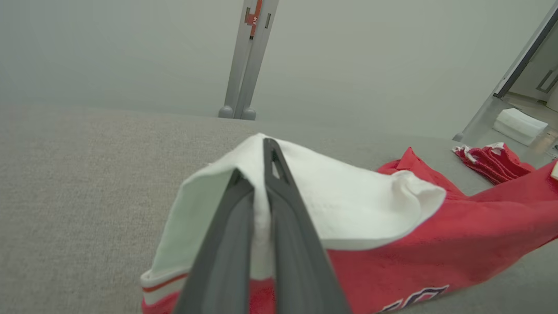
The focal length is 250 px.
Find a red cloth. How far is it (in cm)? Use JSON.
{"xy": [492, 160], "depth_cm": 44.8}
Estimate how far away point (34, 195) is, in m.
0.21
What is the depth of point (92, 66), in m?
0.59
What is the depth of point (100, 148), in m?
0.28
